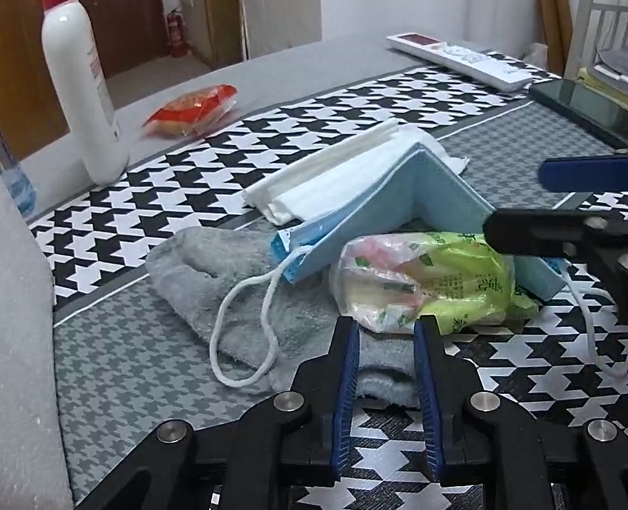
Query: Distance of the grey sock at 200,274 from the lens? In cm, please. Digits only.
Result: 17.3
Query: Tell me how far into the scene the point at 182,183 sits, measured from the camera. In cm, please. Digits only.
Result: 26.4
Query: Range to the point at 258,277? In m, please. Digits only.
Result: 0.169
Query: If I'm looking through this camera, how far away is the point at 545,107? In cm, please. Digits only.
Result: 29.8
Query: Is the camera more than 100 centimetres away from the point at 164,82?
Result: Yep.
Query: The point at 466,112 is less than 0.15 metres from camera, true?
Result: Nope.
